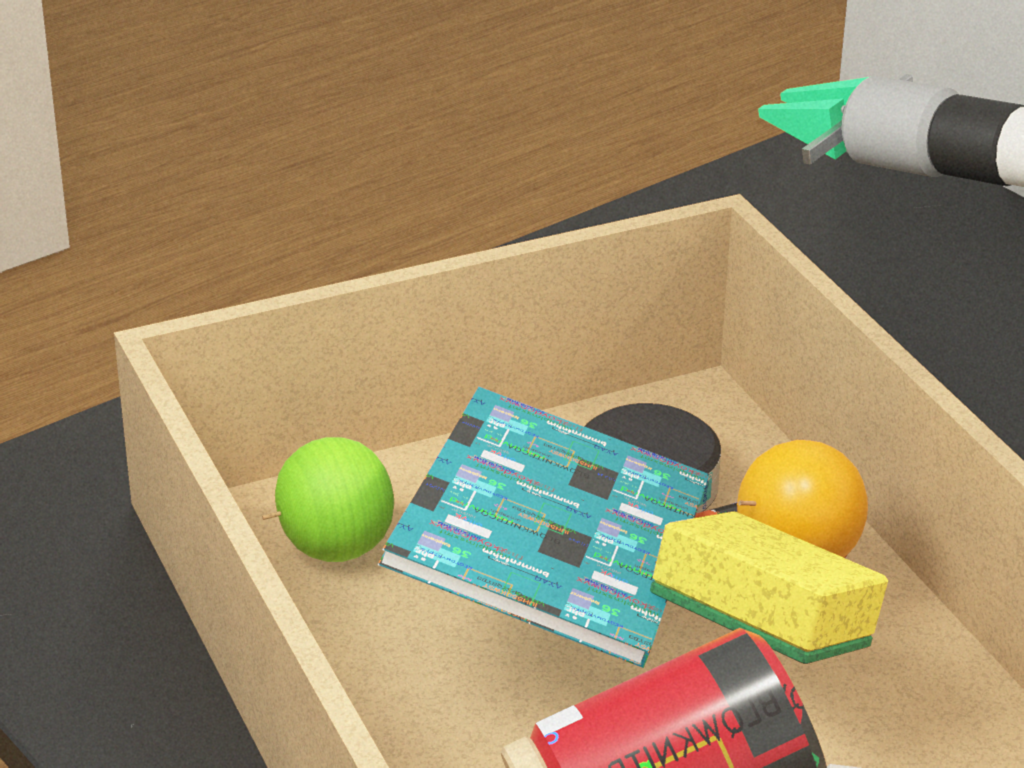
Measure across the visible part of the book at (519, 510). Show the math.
Real size ≈ 12.8 cm
Edges: (427, 474), (655, 563)
Size in pixels = √((655 − 427)² + (563 − 474)²) = 245 px
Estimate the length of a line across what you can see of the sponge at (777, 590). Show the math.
Real size ≈ 11.5 cm
Edges: (661, 541), (873, 632)
Size in pixels = √((873 − 661)² + (632 − 541)²) = 231 px
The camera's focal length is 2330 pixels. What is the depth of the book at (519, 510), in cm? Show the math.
Depth = focal length × real size ÷ size in pixels = 2330 × 12.8 ÷ 245 = 121.7 cm
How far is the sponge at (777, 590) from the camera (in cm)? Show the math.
Depth = focal length × real size ÷ size in pixels = 2330 × 11.5 ÷ 231 = 116.0 cm
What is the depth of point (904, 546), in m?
1.327
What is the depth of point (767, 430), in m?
1.439
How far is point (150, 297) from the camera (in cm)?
276.3
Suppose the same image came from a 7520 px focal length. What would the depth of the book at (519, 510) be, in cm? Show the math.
Depth = focal length × real size ÷ size in pixels = 7520 × 12.8 ÷ 245 = 392.9 cm
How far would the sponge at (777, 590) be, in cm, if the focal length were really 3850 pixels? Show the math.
Depth = focal length × real size ÷ size in pixels = 3850 × 11.5 ÷ 231 = 191.7 cm
